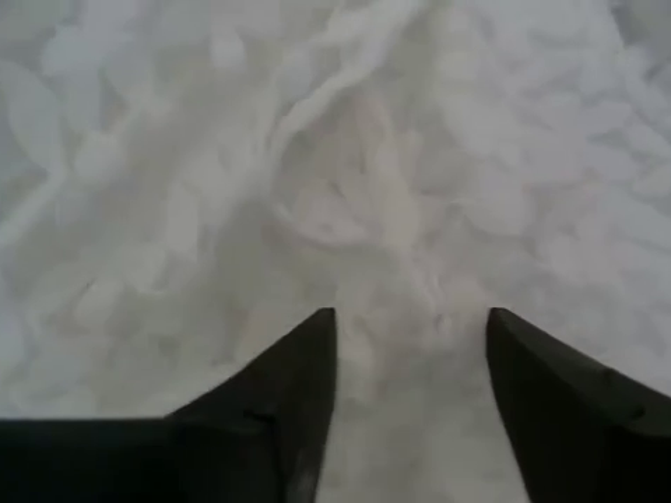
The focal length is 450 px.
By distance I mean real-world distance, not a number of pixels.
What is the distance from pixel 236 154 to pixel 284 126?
1.6 cm

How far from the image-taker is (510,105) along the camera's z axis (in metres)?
0.141

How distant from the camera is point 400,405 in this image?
12.4cm

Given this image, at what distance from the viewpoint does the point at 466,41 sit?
0.144 m

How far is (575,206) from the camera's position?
0.135 m

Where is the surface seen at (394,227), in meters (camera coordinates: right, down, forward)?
(0.018, -0.007, 0.133)

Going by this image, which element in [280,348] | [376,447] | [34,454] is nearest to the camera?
[34,454]

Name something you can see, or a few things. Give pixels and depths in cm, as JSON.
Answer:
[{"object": "cloth", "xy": [406, 210], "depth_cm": 13.4}]

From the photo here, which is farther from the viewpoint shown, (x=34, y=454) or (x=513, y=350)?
(x=513, y=350)

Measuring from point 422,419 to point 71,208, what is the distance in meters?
0.115

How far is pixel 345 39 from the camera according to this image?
13.9 centimetres

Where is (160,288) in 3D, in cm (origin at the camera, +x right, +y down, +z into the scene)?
(-4.8, 1.0, 12.8)

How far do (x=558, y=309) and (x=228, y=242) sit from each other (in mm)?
99

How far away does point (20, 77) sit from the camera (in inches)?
5.43

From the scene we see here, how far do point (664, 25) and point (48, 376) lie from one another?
208 millimetres

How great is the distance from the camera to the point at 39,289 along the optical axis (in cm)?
12.8

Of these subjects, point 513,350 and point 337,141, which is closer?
point 513,350

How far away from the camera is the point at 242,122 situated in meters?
0.138
